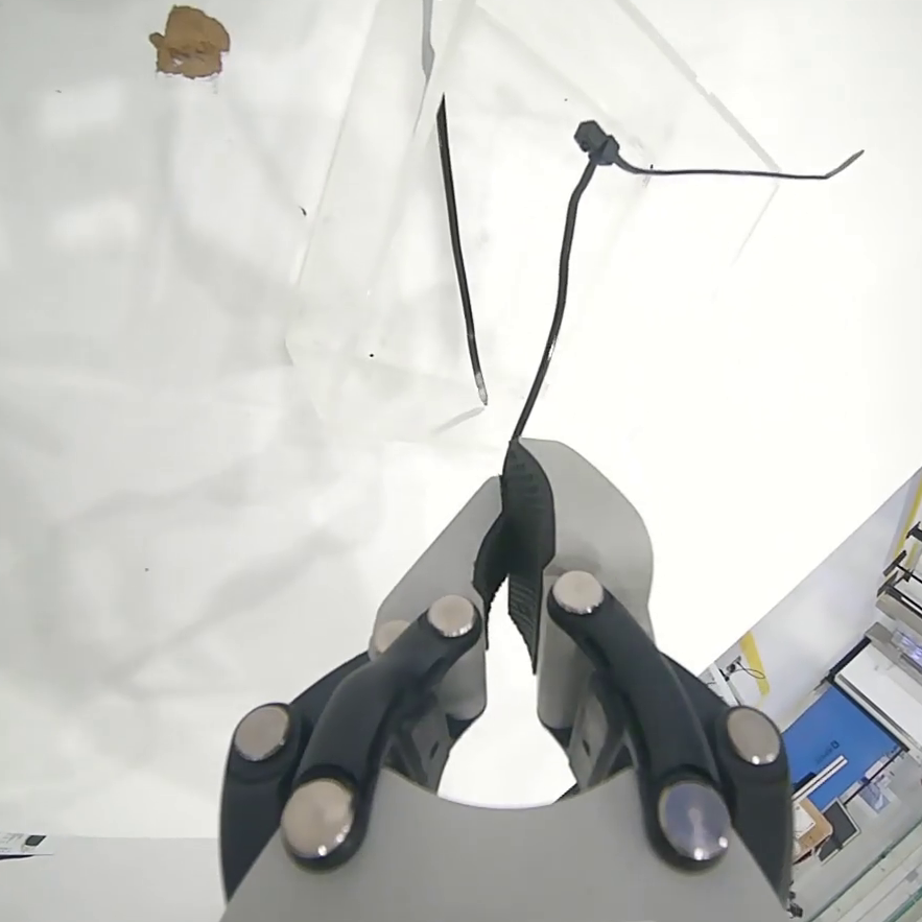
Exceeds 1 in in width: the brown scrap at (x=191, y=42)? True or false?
False.

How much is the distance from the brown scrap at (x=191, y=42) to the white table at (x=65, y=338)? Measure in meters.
0.068

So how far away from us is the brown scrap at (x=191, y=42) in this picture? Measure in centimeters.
9.3

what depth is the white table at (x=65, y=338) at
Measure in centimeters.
11.0

